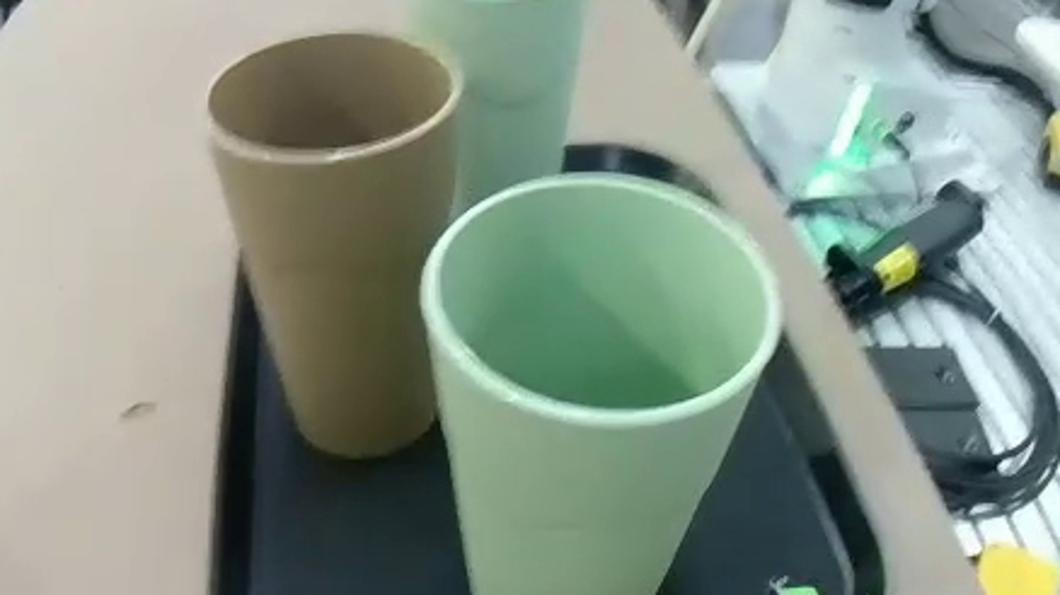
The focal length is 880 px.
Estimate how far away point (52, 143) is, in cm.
52.2
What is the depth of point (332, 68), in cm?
30.2
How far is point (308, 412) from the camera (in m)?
0.34
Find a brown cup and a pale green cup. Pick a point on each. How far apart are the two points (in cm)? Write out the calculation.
Brown cup: pixel (332, 124), depth ≈ 31.5 cm
Pale green cup: pixel (601, 313), depth ≈ 26.3 cm
Offset in the image plane ≈ 12.0 cm
Depth offset = 31.5 - 26.3 = 5.2 cm
Distance = √(offset in the image plane² + depth offset²) = √(12.0² + 5.2²) = 13.1 cm
